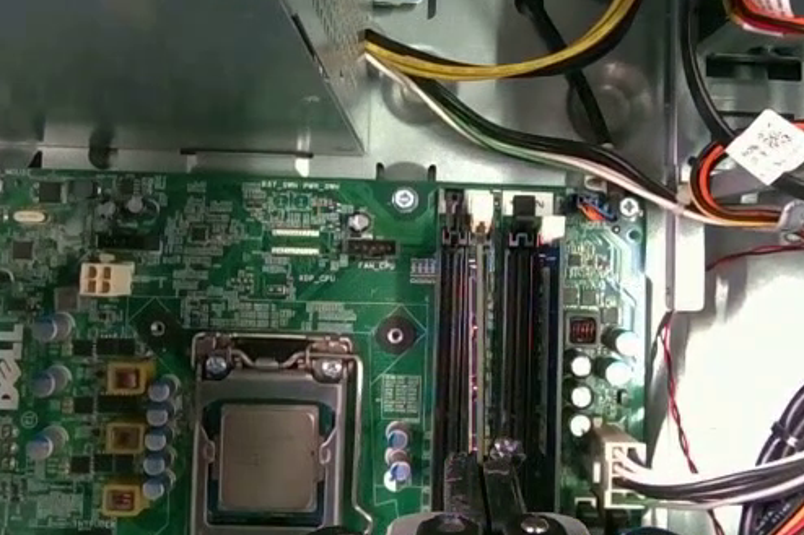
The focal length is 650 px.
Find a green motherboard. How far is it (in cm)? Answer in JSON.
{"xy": [327, 254], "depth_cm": 20.6}
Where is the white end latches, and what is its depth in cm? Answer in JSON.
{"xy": [482, 207], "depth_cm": 20.1}
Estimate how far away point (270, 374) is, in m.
0.20
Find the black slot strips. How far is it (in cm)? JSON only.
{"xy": [466, 335], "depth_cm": 20.3}
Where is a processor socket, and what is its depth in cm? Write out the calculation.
Position in the image: (270, 456)
Edge pixels: (270, 404), (270, 513)
Span in pixels = 513 - 404 = 109 px
True span ≈ 3.3 cm
Depth = focal length * true span / span in pixels = 650 * 3.3 / 109 = 19.7 cm
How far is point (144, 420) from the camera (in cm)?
19.9
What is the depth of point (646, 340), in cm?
21.7
